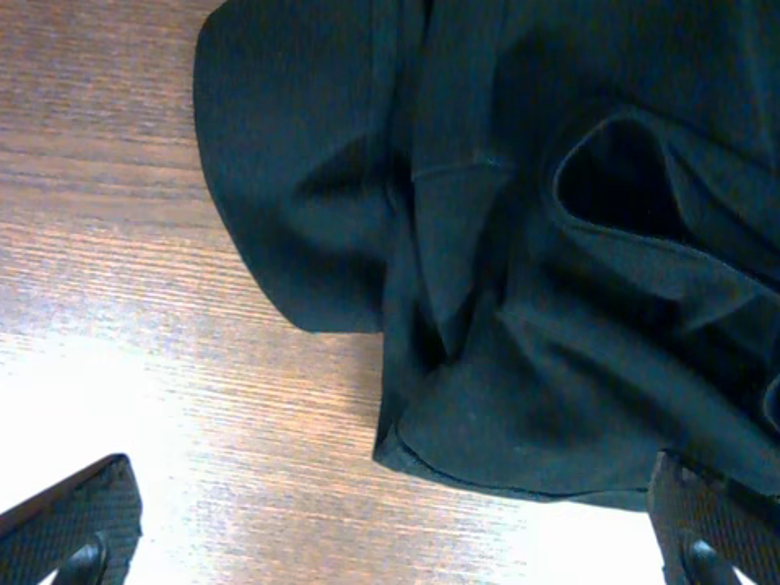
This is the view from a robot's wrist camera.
**How deep is the black fabric at pixel (579, 189) relative to the fingertips, in the gripper's pointing direction in millimetres?**
The black fabric at pixel (579, 189) is 78 mm ahead.

**In the wrist camera's image, what's the vertical gap between the black fabric at pixel (579, 189) and the gripper's pointing direction in millimetres?**
The black fabric at pixel (579, 189) is 33 mm up.

**Sideways distance, fingertips to the black fabric at pixel (579, 189) in millimetres?**
53 mm right to line up with the black fabric at pixel (579, 189).

